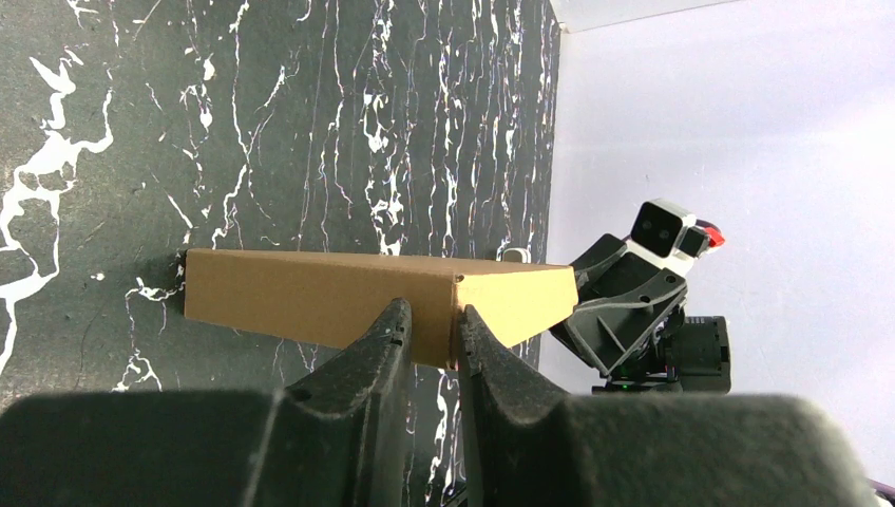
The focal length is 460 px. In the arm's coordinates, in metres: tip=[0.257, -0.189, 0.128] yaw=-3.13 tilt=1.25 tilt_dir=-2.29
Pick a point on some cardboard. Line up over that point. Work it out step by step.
Cardboard: at (303, 296)
Spot straight below the gripper: (341, 302)
Offset right in the image ~ -0.002 m
Offset up in the image ~ 0.002 m
Image right, in the arm's axes = (cos(yaw), sin(yaw)) = (cos(-3.13), sin(-3.13)) = (-1.000, -0.012)
Image up, in the arm's axes = (-sin(yaw), cos(yaw)) = (0.012, -1.000)
Move = offset right * image right + offset up * image up = -0.002 * (-1.000, -0.012) + 0.002 * (0.012, -1.000) = (0.002, -0.002) m
New position = tip + move = (0.257, -0.189) + (0.002, -0.002) = (0.259, -0.191) m
Length of the move = sqrt(0.002**2 + (-0.002)**2) = 0.003 m
Lined up before the move (within 0.02 m)? 0.003 < 0.02, so yes
